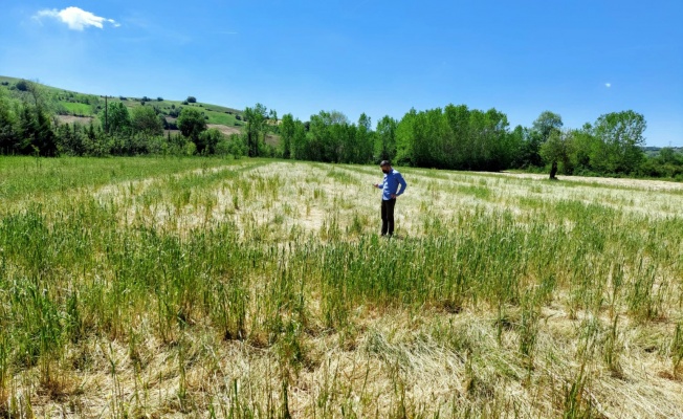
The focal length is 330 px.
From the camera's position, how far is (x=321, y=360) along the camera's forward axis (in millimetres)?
2980

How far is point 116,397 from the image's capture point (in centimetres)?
235

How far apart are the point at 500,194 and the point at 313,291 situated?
16.7 m

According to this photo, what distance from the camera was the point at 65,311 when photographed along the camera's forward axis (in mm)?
3264

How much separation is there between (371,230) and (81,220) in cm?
661

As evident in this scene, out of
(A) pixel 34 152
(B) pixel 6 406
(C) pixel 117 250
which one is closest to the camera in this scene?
(B) pixel 6 406

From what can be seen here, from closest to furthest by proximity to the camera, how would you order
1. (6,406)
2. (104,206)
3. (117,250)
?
(6,406) < (117,250) < (104,206)

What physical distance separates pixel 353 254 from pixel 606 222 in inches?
353

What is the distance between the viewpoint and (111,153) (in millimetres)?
54406

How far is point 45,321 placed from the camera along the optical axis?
2.85 metres

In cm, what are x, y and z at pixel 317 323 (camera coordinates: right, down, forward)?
(-26, 126, 364)

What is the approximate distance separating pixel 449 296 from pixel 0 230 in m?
6.78

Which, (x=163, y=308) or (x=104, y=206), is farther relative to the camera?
(x=104, y=206)

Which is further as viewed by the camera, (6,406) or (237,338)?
(237,338)

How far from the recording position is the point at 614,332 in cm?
315

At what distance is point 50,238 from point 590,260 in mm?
8900

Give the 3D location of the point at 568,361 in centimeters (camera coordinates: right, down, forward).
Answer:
(207, 139, 300)

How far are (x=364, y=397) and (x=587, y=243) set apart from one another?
660cm

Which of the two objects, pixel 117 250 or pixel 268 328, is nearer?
pixel 268 328

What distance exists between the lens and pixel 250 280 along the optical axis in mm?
4547

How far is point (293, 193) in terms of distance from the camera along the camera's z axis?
48.3 ft

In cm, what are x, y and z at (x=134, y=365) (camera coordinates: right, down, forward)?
(-178, 134, 281)

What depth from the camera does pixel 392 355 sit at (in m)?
3.01
